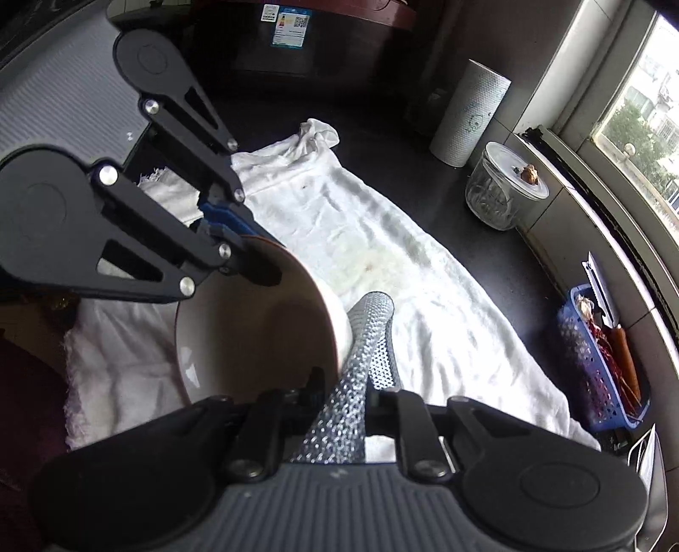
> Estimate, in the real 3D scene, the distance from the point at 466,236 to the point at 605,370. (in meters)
~0.221 meters
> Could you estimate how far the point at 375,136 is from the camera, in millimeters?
442 millimeters, roughly.
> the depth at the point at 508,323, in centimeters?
I'd estimate 27.2 centimeters.
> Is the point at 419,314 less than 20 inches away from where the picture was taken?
Yes.
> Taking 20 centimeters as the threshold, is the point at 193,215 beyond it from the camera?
Yes.
